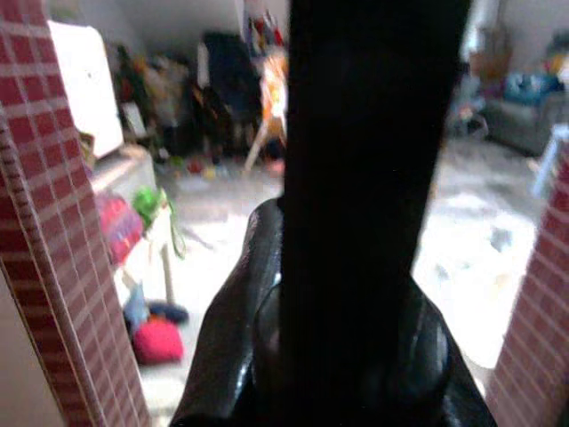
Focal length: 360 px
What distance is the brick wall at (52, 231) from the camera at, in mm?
557 mm or so.
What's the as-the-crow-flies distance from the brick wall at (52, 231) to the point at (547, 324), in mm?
About 902 mm.
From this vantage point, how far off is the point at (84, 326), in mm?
Its depth is about 641 mm.
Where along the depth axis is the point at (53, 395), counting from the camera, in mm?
Roughly 653 mm from the viewpoint.
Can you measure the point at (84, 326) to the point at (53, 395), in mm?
Around 143 mm.
